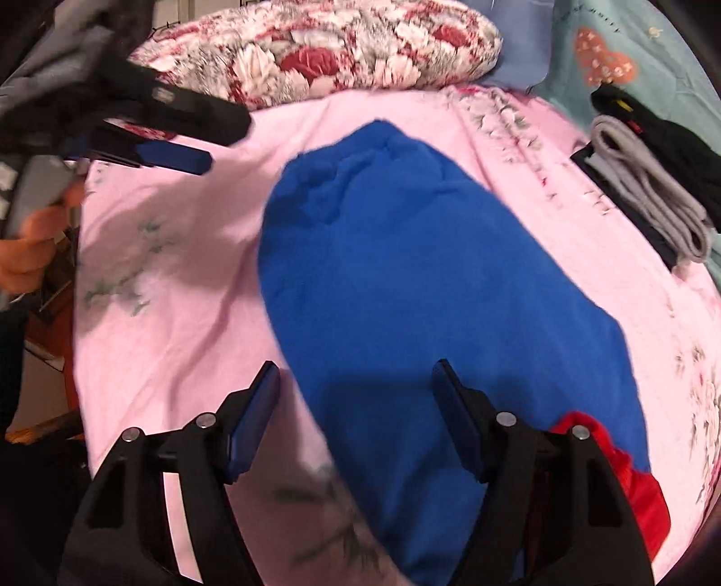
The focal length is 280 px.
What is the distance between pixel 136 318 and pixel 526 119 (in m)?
0.527

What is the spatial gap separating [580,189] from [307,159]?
341mm

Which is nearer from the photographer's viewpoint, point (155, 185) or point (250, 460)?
point (250, 460)

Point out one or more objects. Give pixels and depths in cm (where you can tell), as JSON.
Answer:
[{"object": "pants", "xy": [428, 280], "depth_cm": 14.4}, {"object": "red cloth", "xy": [631, 478]}]

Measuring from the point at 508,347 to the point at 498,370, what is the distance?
0.014 metres

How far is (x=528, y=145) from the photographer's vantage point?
0.293m

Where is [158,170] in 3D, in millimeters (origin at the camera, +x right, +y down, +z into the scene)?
(-192, -120, 199)

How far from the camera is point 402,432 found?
0.107 m

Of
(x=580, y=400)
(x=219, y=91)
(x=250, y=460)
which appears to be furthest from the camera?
(x=219, y=91)

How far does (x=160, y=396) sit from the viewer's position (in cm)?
10.3

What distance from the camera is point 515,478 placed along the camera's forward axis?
4.8 cm

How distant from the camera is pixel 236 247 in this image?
0.163 m

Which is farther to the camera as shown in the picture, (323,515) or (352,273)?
(352,273)

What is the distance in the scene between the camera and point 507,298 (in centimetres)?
13.9

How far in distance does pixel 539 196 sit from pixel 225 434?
329 millimetres

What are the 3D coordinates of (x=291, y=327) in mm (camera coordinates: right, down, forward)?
(-31, 16, 132)

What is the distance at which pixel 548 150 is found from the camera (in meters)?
0.286

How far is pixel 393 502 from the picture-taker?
9.0cm
